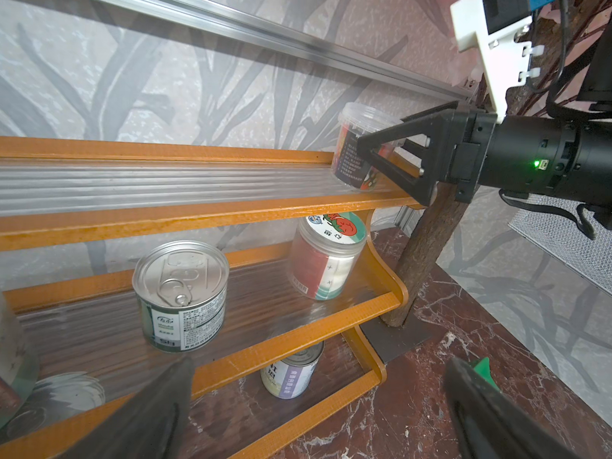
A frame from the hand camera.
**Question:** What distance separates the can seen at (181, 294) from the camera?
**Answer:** 21.6 cm.

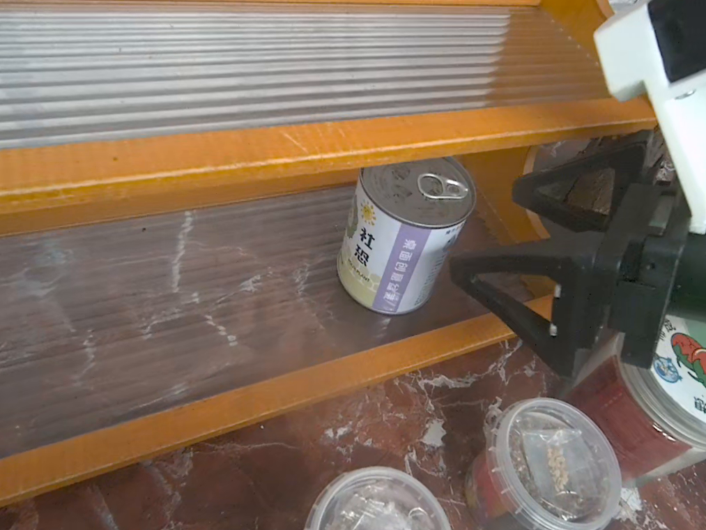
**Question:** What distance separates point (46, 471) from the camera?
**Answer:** 22.4 cm.

